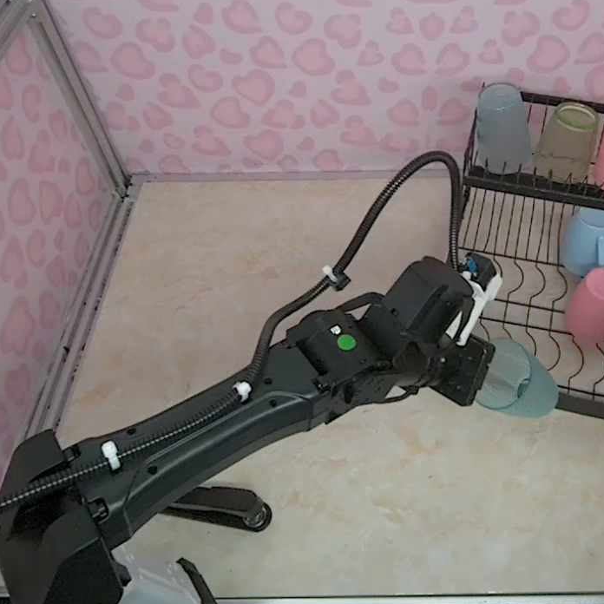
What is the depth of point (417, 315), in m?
0.555
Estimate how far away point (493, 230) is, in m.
1.116
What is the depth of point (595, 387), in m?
0.930
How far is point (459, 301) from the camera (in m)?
0.572
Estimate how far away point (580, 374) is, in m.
0.946
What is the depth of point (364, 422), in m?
0.920
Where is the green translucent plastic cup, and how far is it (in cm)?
(561, 158), 93.8 cm
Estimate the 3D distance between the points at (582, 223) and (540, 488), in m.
0.387
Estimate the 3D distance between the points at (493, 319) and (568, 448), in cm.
21.5
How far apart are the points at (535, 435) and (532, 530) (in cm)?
12.7
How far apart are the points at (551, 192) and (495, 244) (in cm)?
24.3
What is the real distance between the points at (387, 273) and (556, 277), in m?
0.279
